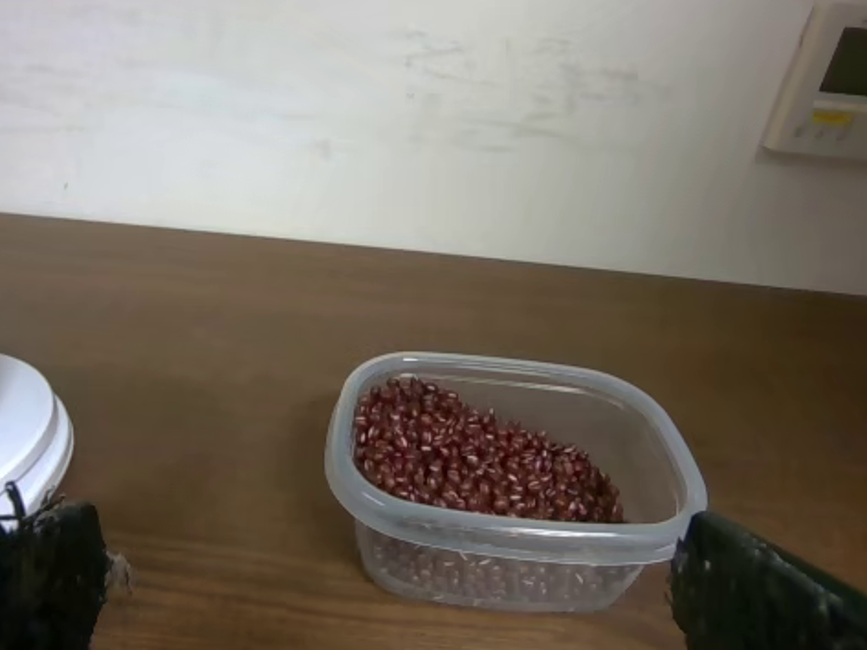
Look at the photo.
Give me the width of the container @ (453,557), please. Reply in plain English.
Around 15.6 centimetres, I'd say.

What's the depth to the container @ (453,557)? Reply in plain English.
It's 24.4 centimetres away.

